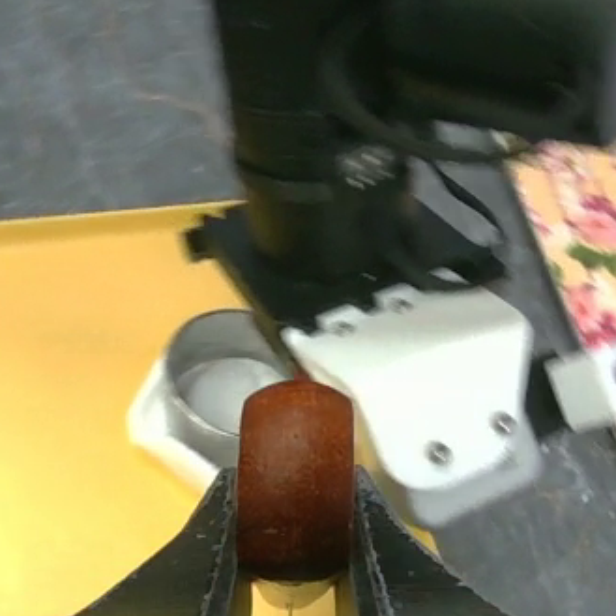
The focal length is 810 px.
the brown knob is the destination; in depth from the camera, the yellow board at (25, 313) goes closer
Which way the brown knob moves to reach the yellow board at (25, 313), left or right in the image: left.
